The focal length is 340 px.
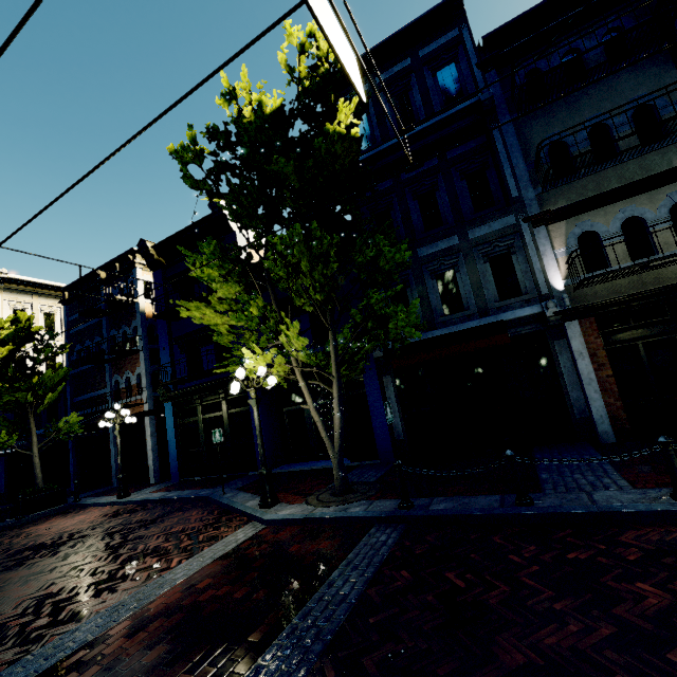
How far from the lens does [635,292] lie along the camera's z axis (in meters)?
8.64

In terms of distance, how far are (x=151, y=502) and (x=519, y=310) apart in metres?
13.6

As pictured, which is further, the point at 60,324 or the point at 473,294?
the point at 60,324

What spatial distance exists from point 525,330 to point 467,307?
1.74m

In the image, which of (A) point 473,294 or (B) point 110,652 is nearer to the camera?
(B) point 110,652

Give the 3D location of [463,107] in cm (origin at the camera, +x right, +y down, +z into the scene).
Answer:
(388, -716, 1048)

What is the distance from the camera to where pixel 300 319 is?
508 inches

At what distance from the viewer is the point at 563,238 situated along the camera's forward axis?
9.45 m

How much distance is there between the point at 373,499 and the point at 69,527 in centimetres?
1016

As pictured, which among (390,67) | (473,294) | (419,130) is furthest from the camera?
(390,67)

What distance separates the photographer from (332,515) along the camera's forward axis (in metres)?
6.66

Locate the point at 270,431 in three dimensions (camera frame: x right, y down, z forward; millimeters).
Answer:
(-2685, 3642, 13320)

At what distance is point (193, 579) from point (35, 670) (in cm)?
191

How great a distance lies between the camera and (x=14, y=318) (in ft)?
45.3

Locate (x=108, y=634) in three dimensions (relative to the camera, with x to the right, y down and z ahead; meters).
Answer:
(-2.90, 3.73, 4.27)

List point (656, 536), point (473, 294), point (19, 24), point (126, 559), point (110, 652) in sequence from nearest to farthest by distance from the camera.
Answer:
point (19, 24)
point (110, 652)
point (656, 536)
point (126, 559)
point (473, 294)

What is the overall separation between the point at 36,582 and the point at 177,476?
8565 millimetres

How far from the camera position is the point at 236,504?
29.5ft

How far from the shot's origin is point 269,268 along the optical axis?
7.75 meters

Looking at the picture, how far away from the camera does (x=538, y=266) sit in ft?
31.1

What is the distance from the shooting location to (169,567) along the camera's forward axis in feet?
19.8

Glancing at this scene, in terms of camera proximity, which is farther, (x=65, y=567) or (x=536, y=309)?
(x=536, y=309)

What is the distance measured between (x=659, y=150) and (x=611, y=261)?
9.70 ft
